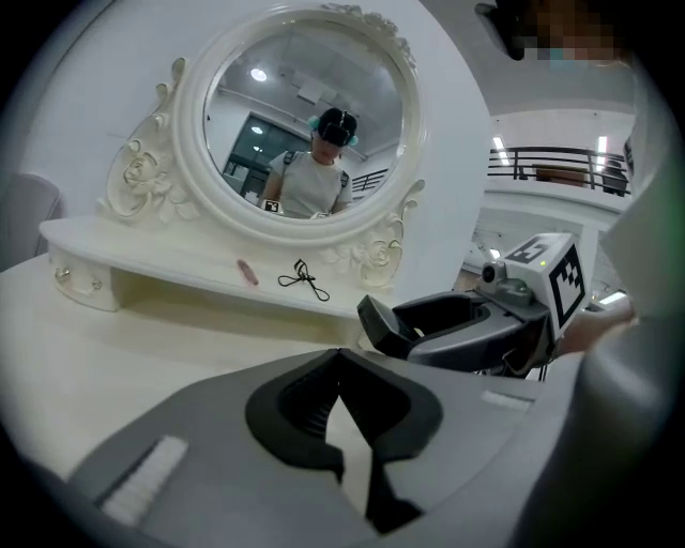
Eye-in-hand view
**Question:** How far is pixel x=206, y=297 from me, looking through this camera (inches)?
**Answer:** Close to 8.9 in.

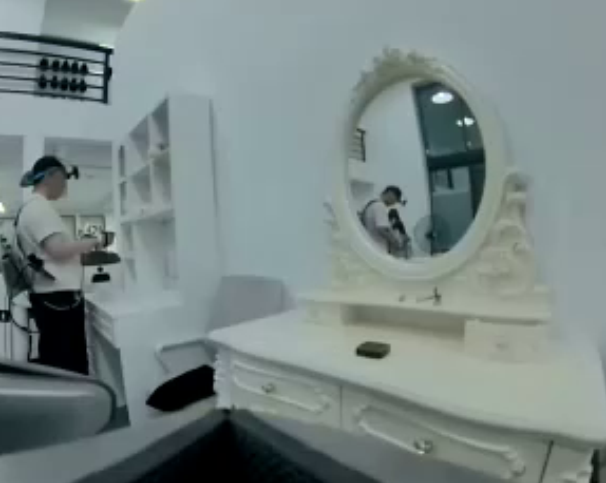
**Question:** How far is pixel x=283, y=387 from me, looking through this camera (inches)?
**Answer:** Close to 29.6 in.

